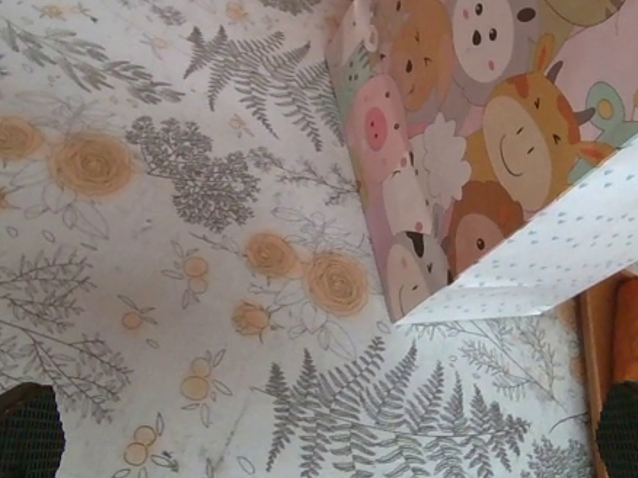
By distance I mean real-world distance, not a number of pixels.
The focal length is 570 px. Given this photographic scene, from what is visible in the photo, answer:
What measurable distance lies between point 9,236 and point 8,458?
0.677ft

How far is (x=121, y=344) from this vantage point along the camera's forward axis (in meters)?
0.259

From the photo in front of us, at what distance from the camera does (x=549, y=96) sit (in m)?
0.216

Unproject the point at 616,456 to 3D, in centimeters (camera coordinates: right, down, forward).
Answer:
(4.8, 3.5, 9.3)

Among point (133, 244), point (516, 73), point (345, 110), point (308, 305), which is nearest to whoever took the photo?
point (516, 73)

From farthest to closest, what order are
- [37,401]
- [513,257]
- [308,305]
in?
[308,305], [513,257], [37,401]

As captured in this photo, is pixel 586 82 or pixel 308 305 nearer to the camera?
pixel 586 82

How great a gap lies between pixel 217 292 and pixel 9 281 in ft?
0.310

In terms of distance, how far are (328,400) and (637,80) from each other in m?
0.194

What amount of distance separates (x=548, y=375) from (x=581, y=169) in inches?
7.30

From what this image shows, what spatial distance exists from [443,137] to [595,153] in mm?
88

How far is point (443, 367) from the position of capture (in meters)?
0.322

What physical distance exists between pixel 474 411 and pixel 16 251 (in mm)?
247

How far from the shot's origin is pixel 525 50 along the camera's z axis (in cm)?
22.6

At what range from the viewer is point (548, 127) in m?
0.218

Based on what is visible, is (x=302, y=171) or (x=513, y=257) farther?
(x=302, y=171)

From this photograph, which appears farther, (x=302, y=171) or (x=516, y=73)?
(x=302, y=171)

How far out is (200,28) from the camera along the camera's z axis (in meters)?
0.375

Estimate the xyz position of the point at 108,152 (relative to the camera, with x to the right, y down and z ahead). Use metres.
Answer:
(-0.113, -0.047, 0.303)

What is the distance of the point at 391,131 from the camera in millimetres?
324

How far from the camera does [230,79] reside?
0.364 m

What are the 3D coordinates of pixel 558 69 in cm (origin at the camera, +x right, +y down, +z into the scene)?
(9.1, -6.4, 21.2)

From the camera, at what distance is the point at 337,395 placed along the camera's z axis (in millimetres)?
289
